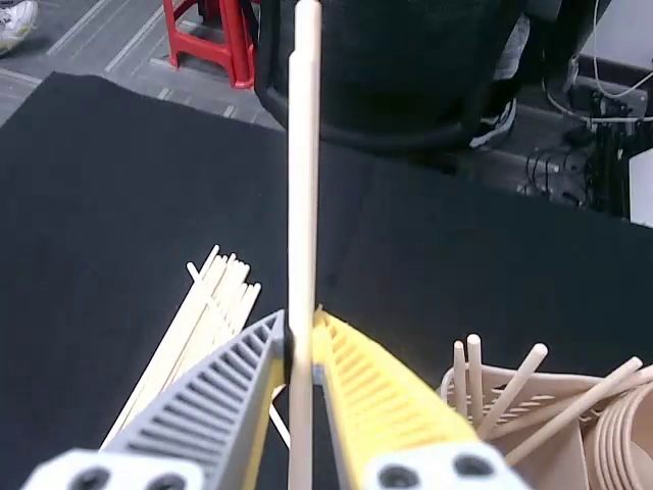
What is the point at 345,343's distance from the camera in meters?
0.115

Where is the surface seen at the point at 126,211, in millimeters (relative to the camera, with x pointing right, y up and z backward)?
(-182, 26, -447)

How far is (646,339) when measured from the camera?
406 millimetres

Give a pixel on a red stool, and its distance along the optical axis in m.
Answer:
(239, 46), 1.366 m

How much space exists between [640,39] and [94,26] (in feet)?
5.826

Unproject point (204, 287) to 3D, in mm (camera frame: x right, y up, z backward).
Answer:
(-98, -43, -411)

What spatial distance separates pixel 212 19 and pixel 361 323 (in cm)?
148.1

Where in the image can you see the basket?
(553, 455)

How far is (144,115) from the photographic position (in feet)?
1.661

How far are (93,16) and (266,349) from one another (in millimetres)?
1912

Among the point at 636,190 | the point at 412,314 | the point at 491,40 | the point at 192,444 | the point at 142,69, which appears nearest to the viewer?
the point at 192,444

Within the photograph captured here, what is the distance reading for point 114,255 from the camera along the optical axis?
1.391 feet

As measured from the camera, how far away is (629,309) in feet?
1.375

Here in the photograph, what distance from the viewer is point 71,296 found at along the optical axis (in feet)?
1.322

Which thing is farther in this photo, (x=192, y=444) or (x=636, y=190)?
(x=636, y=190)

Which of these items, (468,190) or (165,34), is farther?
(165,34)

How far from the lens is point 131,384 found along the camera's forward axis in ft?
1.208

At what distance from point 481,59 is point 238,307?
1.885 feet

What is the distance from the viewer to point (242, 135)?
0.499 m
